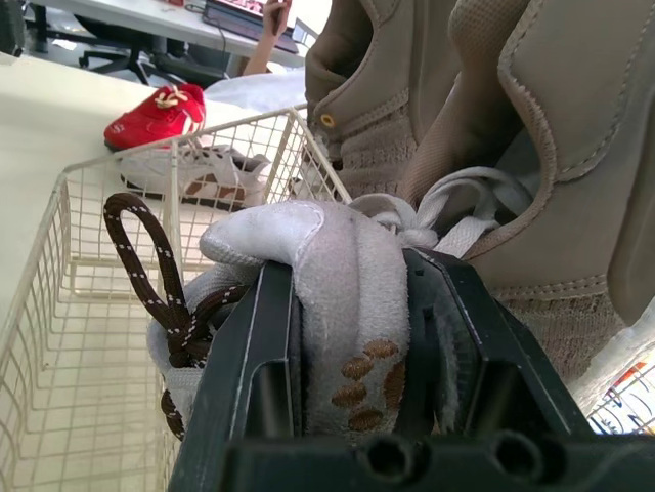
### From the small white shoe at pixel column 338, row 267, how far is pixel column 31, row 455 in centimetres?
25.6 centimeters.

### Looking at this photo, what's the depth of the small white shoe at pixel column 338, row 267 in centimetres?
6.9 centimeters.

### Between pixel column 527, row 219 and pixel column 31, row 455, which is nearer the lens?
Pixel column 527, row 219.

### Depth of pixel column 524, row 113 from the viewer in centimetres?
8.1 centimeters.

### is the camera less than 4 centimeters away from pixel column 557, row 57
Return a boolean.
False

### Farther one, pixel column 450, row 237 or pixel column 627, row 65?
Pixel column 450, row 237.

